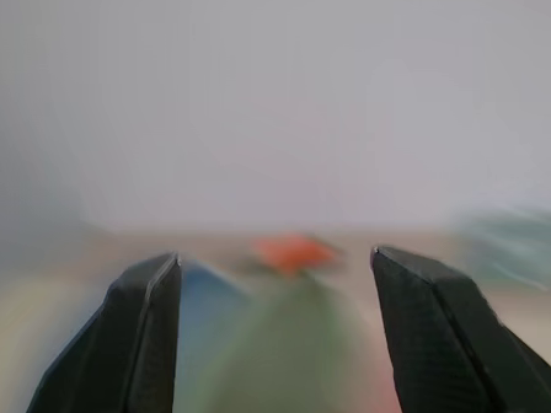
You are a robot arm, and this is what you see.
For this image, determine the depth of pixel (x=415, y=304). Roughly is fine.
Roughly 8 cm.
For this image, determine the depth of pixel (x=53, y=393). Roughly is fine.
Roughly 6 cm.
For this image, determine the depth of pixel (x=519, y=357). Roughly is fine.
Roughly 7 cm.
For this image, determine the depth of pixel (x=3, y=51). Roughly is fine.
Roughly 80 cm.
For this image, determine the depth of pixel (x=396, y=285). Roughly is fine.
Roughly 9 cm.
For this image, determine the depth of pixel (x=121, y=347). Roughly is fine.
Roughly 6 cm.
